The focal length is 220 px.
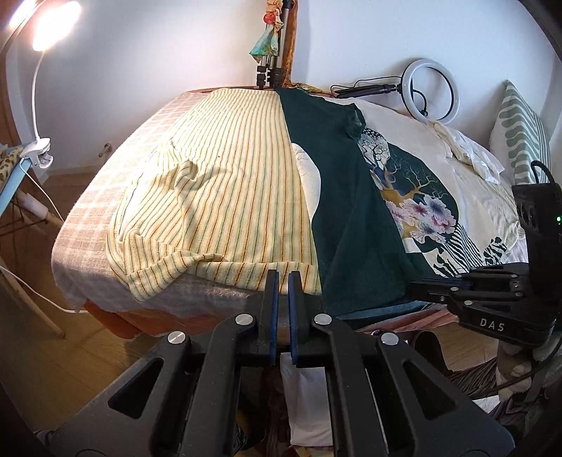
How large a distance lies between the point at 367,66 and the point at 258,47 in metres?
0.346

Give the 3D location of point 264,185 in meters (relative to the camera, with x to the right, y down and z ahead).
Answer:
(-0.020, -0.044, 0.258)

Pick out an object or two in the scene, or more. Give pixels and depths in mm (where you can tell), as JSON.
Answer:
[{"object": "dark green garment", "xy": [344, 211], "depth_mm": 233}, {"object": "table", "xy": [70, 267]}, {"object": "yellow striped garment", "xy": [218, 183], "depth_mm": 254}, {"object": "printed cream shirt", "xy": [439, 197], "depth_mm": 281}]

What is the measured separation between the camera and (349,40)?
1.511ft

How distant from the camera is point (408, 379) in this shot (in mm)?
40

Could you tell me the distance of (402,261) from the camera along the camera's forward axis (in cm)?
19.5

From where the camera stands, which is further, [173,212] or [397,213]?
[397,213]

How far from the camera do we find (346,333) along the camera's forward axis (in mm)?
66

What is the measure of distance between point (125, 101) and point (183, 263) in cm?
81.5

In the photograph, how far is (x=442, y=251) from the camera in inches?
8.05

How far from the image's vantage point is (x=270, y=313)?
0.076 metres

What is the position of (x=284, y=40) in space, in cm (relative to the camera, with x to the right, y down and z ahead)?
(0.8, -49.9, 44.3)

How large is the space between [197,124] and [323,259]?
34.6cm

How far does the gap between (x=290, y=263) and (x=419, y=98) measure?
756 mm

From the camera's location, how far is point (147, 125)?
0.387 metres

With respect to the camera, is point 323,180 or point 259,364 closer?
point 259,364

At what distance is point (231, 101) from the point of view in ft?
1.499
